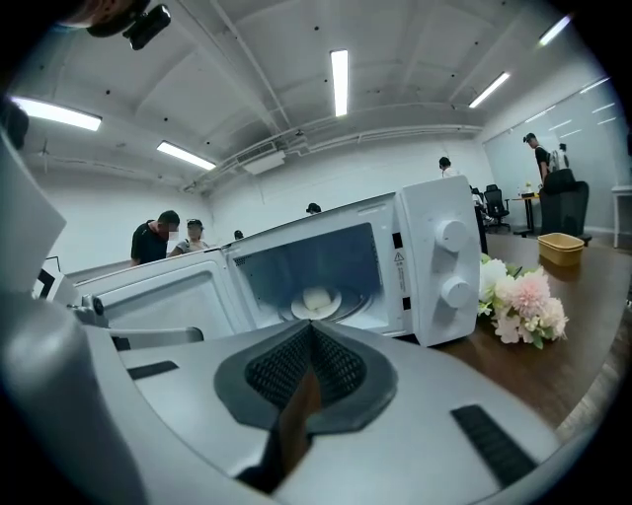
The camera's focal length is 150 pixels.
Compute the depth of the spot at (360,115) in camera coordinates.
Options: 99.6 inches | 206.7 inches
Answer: 99.6 inches
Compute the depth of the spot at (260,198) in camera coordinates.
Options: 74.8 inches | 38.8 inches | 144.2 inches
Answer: 144.2 inches
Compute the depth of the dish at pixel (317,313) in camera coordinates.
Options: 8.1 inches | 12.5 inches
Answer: 12.5 inches
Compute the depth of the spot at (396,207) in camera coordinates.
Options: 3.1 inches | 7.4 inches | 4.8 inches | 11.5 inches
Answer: 7.4 inches
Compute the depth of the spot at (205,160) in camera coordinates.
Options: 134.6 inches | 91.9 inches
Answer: 91.9 inches
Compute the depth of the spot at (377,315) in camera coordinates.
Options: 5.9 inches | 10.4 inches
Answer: 10.4 inches
